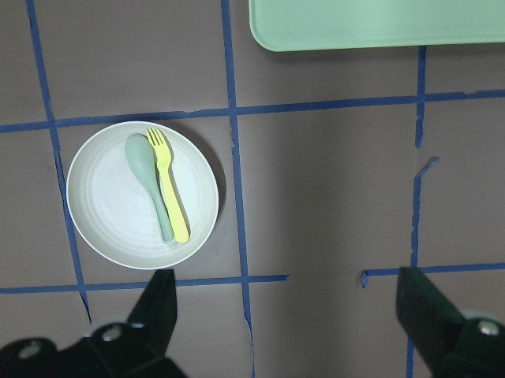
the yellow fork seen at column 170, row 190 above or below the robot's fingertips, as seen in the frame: Above.
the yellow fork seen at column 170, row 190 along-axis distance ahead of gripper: 33.0 centimeters.
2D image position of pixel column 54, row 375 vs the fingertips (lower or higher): Lower.
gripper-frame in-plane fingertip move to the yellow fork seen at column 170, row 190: Left by 13.8 centimeters and down by 3.3 centimeters.
